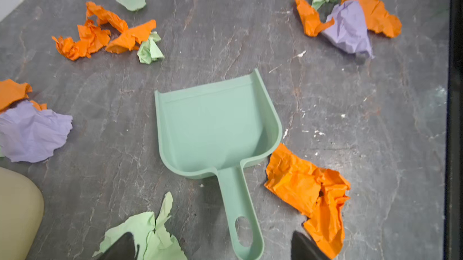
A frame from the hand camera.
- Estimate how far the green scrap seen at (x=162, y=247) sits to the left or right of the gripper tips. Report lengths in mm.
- Left 51 mm.
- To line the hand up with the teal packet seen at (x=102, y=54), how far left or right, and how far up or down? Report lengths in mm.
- No teal packet visible.
